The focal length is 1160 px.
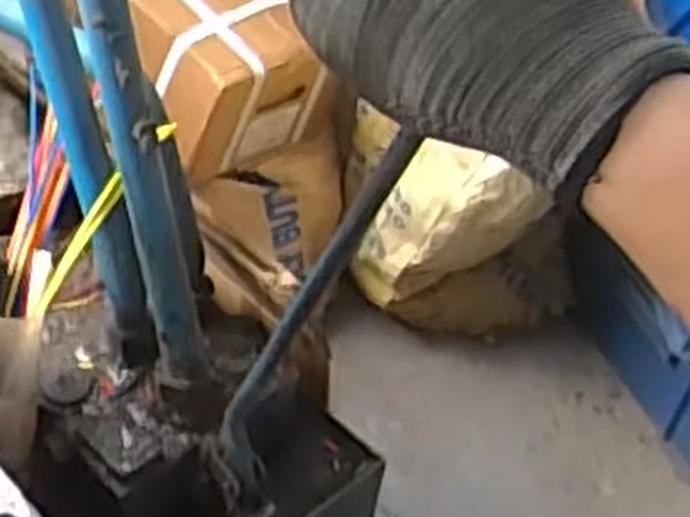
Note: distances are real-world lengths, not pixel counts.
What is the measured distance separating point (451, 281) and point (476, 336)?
91mm

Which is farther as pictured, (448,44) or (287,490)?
(287,490)

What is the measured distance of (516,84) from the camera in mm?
354

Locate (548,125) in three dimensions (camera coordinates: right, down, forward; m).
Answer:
(0.060, -0.040, 0.353)

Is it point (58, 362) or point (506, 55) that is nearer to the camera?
point (506, 55)

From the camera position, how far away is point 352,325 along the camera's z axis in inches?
52.61

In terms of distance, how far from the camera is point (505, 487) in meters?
1.225

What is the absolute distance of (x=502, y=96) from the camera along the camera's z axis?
0.358 metres

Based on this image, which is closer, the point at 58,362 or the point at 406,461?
the point at 58,362

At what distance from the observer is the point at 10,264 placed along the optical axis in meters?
0.728

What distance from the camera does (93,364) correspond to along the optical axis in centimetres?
80.1

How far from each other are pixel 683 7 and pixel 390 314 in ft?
1.467

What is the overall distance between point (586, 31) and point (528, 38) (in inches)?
0.75

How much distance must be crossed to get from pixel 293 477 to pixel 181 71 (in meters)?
0.422

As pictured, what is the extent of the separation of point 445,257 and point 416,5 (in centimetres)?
83.0

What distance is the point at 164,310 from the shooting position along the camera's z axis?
0.717 meters

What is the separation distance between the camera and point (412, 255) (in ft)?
3.846

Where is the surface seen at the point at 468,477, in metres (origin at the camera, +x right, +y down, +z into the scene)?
(0.129, 0.230, 1.225)

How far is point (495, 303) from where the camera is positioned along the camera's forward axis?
1.355 meters

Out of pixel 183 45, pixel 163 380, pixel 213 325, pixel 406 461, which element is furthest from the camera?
pixel 406 461

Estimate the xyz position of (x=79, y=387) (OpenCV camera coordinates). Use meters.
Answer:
(-0.184, 0.089, 0.787)

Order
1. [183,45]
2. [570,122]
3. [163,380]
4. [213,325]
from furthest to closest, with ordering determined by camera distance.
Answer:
[183,45]
[213,325]
[163,380]
[570,122]

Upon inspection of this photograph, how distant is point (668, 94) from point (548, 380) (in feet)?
3.369
